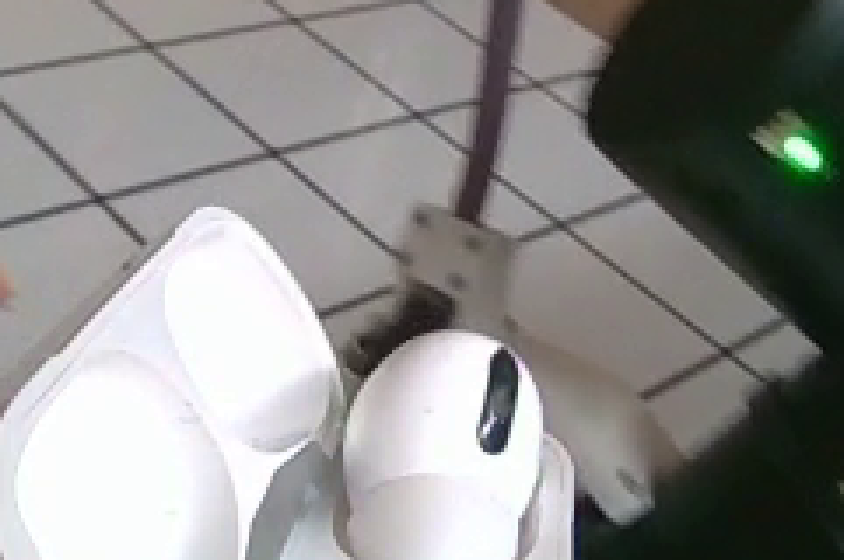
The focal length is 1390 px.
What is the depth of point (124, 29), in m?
0.702
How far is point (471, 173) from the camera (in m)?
0.292
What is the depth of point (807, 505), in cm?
24.9
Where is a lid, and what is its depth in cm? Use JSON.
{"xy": [138, 453], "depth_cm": 8.7}
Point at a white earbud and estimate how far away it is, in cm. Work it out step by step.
Location: (443, 428)
Opposite edges: (344, 453), (537, 453)
Apparent span = 537 - 344 = 193 px
Physical span ≈ 1.5 cm
Depth = focal length × physical span / apparent span = 1390 × 1.5 / 193 = 10.8 cm
